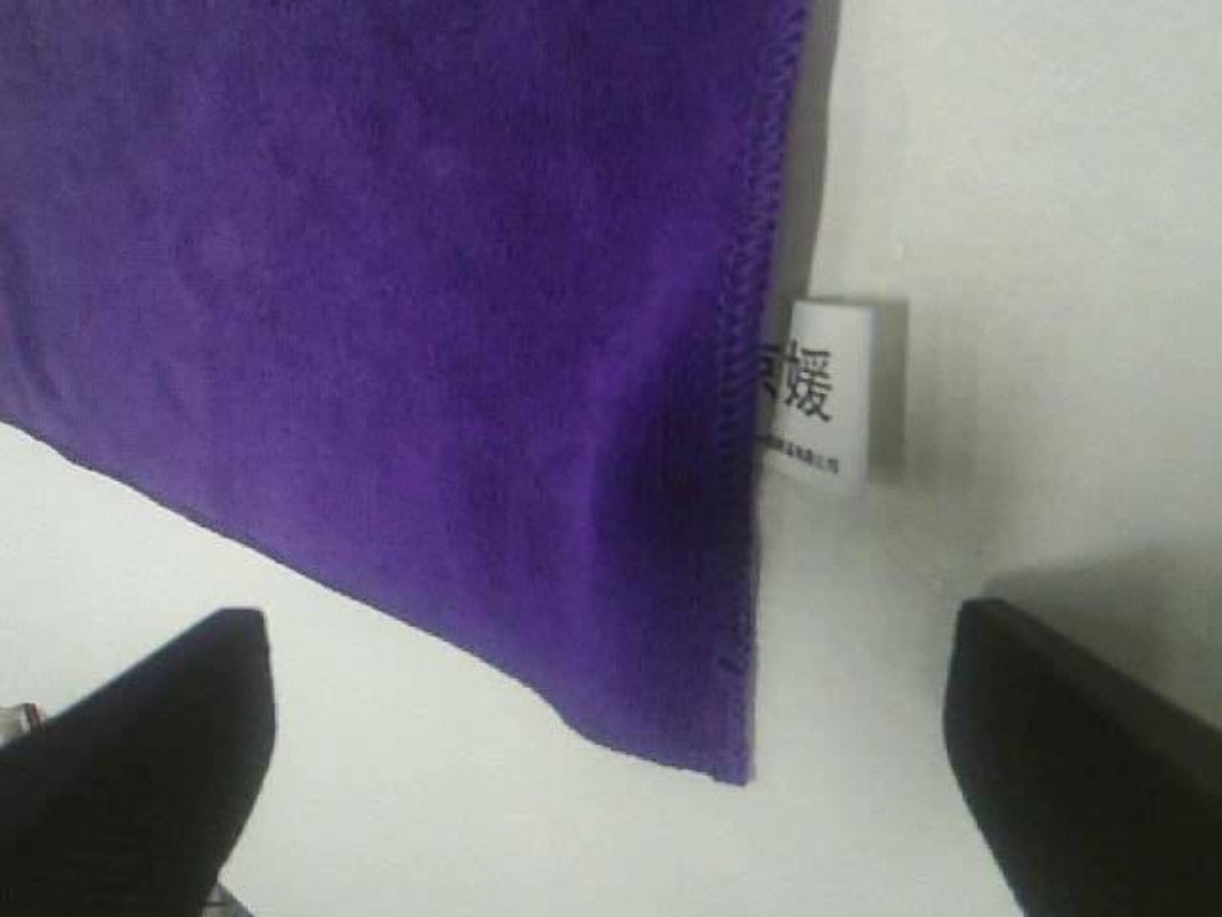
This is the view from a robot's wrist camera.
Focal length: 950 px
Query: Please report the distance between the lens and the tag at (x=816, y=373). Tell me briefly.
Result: From the lens, the tag at (x=816, y=373) is about 5 in away.
